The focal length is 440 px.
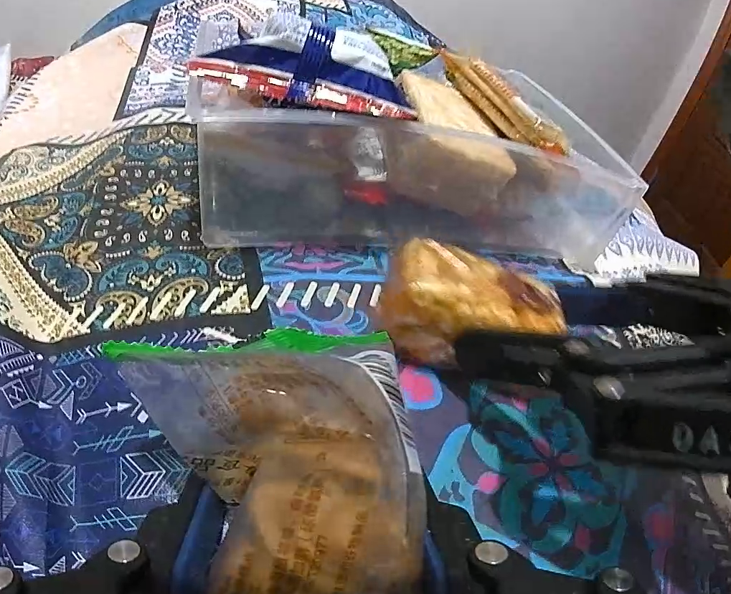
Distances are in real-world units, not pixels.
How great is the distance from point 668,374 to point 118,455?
16.0 centimetres

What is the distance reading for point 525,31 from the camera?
1348mm

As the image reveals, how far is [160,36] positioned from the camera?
371 millimetres

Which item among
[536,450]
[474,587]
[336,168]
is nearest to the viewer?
[474,587]

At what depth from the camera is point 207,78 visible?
5.94 inches

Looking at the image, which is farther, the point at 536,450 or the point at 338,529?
the point at 536,450

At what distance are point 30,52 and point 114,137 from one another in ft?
4.34

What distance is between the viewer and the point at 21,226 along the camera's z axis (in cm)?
17.8

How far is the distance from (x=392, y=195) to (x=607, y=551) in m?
0.17

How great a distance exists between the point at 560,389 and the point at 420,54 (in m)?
0.23

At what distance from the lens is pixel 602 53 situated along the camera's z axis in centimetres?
143.4

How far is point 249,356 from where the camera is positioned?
92mm

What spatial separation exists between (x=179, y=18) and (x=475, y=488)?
0.51 metres

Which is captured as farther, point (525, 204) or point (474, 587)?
point (525, 204)

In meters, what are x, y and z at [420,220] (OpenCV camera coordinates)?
(0.027, -0.038, 0.215)

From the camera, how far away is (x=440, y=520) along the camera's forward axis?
0.09m

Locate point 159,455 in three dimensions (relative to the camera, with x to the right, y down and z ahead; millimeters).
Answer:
(-63, 48, 119)

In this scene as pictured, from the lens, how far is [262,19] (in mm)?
433

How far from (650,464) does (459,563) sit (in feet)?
0.19

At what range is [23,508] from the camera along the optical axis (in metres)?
0.09

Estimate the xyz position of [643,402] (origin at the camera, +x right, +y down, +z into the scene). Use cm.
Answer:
(6.5, 2.2, 8.6)

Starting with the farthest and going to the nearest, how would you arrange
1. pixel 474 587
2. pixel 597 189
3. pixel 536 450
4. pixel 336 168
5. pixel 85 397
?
pixel 597 189, pixel 336 168, pixel 536 450, pixel 85 397, pixel 474 587

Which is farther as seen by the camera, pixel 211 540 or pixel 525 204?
pixel 525 204
